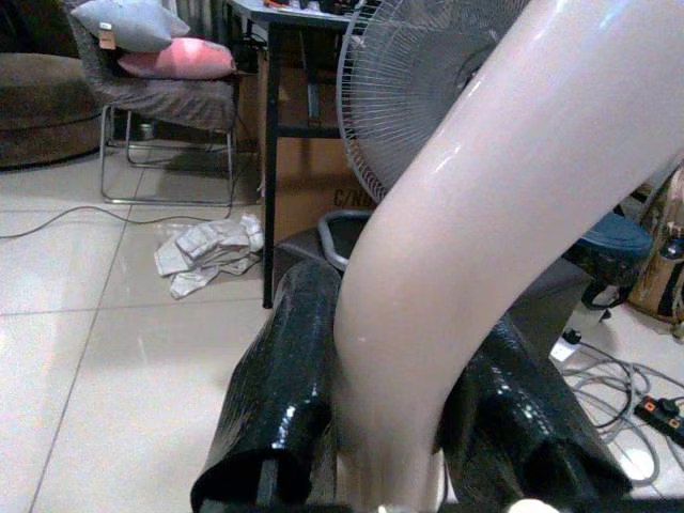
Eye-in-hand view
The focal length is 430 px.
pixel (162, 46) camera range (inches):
50.3
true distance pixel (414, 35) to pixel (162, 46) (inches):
37.7
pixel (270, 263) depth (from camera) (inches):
42.1
